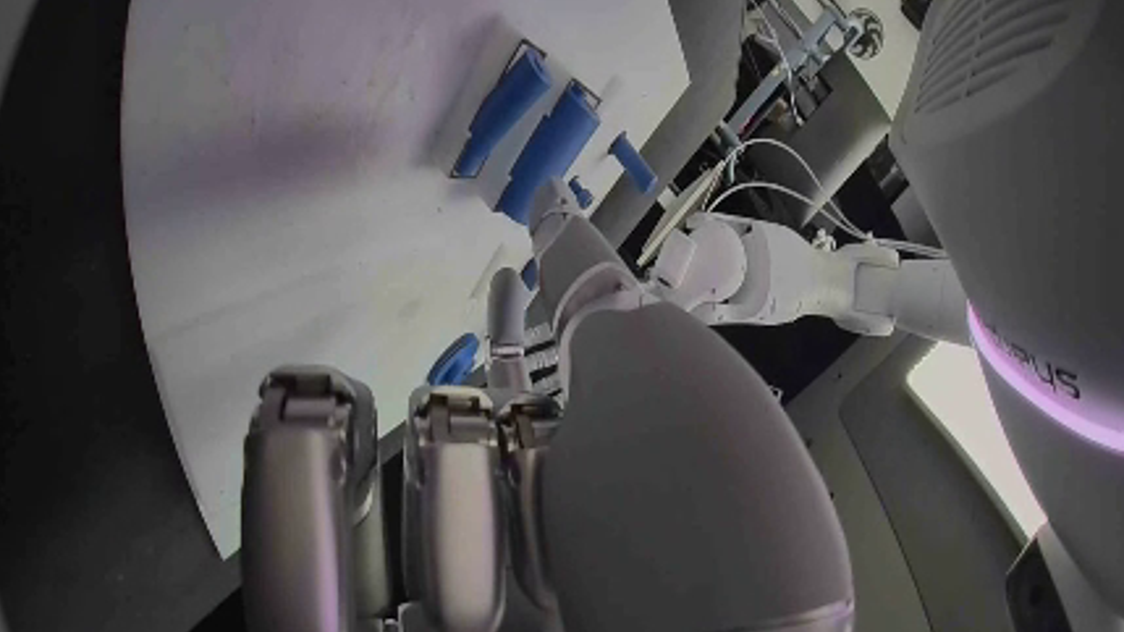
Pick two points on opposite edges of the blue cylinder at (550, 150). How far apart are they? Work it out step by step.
True size ≈ 5.9 cm
Edges: (509, 213), (587, 96)
Size in pixels = √((587 − 509)² + (213 − 96)²) = 141 px
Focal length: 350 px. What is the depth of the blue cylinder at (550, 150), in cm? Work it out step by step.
Distance = focal length × true size ÷ size in pixels = 350 × 5.9 ÷ 141 = 14.6 cm
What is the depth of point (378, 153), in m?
0.107
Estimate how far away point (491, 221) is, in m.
0.214
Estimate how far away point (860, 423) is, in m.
2.481
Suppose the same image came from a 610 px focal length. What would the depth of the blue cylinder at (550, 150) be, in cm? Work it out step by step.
Distance = focal length × true size ÷ size in pixels = 610 × 5.9 ÷ 141 = 25.5 cm
